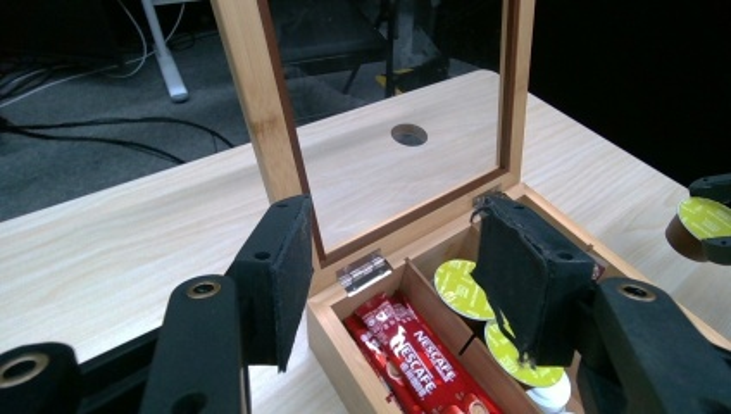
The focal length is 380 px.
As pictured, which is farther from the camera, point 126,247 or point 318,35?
point 126,247

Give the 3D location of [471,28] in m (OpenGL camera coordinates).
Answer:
(0.073, 0.124, -0.258)

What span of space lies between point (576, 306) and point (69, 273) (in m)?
0.399

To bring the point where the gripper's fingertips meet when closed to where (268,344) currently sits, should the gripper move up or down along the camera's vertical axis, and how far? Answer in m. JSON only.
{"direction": "down", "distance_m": 0.021}

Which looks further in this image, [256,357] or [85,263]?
[85,263]

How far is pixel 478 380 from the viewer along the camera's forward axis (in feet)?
0.827

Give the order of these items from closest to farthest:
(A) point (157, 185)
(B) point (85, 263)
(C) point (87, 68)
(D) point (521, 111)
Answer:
(D) point (521, 111) → (B) point (85, 263) → (A) point (157, 185) → (C) point (87, 68)

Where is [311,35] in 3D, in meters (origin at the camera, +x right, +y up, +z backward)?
(-0.028, 0.088, -0.192)

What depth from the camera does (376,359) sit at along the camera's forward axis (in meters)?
0.256

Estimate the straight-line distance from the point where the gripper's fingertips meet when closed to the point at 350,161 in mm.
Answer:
133

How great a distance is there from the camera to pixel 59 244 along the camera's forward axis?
0.348 metres

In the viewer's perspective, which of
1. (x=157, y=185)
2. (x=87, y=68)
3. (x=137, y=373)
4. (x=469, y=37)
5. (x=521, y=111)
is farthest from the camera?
(x=87, y=68)

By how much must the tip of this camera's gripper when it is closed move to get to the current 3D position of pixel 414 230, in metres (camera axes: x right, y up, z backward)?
(0.028, -0.010, -0.175)

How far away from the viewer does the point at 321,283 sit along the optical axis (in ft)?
0.836

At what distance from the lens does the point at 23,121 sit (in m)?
1.396

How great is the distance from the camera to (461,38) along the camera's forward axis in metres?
0.256

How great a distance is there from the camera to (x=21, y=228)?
1.167 ft

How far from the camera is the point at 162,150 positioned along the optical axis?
4.462ft

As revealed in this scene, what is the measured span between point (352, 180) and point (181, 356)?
7.80 inches

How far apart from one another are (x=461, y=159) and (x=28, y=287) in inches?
14.98

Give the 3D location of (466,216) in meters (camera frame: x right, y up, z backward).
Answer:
(0.084, -0.008, -0.314)

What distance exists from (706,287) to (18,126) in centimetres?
194.1

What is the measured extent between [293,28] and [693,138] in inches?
34.30

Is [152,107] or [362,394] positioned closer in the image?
[362,394]

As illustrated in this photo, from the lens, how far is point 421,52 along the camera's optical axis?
0.788ft

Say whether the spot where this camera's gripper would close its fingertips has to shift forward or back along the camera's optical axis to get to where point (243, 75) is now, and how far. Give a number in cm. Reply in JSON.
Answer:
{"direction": "forward", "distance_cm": 6.7}

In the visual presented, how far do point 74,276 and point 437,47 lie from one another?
0.355 m
